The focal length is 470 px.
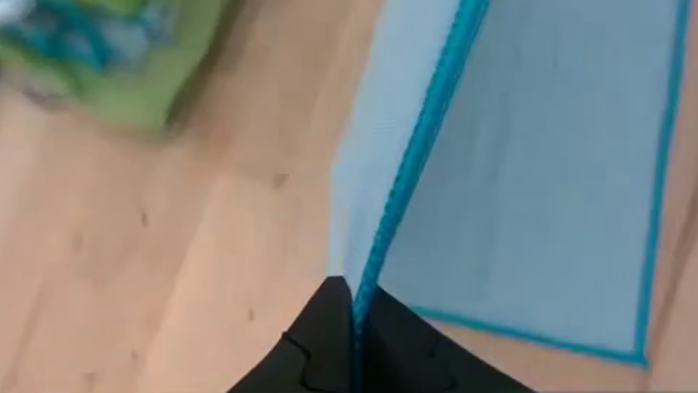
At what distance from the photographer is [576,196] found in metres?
0.299

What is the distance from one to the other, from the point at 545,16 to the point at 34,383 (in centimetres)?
41.6

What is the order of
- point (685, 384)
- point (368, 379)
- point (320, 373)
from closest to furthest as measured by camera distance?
point (320, 373) < point (368, 379) < point (685, 384)

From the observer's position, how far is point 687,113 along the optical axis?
30.5 centimetres

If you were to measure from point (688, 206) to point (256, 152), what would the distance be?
265mm

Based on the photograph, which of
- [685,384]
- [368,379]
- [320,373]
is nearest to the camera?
[320,373]

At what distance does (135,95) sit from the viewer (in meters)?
0.301

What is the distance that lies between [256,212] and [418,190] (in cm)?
10.6

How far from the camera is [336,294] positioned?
0.308ft

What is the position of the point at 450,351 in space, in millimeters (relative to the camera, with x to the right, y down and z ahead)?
(15, 23, 70)

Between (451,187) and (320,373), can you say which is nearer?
(320,373)

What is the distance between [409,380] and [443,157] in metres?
0.256

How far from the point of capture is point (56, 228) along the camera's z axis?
31.5 cm

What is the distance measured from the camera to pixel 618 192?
0.297m

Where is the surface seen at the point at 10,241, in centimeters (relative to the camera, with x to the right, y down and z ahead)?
(-24.2, 3.2, 31.4)

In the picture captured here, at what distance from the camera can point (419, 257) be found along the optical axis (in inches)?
11.68

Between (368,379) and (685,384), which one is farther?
(685,384)

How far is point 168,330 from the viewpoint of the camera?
0.295 meters

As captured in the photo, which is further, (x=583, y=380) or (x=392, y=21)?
(x=392, y=21)

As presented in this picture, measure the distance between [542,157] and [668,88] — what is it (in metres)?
0.086

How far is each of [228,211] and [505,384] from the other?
26.9 cm

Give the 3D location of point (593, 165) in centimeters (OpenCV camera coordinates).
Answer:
(14.8, -1.8, 30.2)

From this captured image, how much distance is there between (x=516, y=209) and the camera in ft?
0.982
